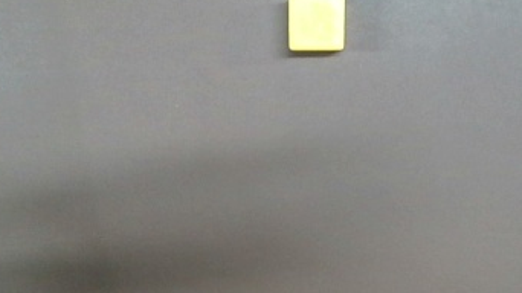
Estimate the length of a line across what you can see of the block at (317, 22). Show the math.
Real span ~ 5.2 cm
Opposite edges: (287, 22), (345, 22)
Apparent span = 345 - 287 = 58 px
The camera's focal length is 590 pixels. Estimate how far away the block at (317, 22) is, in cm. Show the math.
Distance from the camera = focal length * real span / apparent span = 590 * 5.2 / 58 = 52.9 cm
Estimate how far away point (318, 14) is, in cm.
53.1
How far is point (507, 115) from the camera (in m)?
0.586
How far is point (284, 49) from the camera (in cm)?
58.0
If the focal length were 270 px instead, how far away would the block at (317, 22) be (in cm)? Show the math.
Distance from the camera = focal length * real span / apparent span = 270 * 5.2 / 58 = 24.2 cm
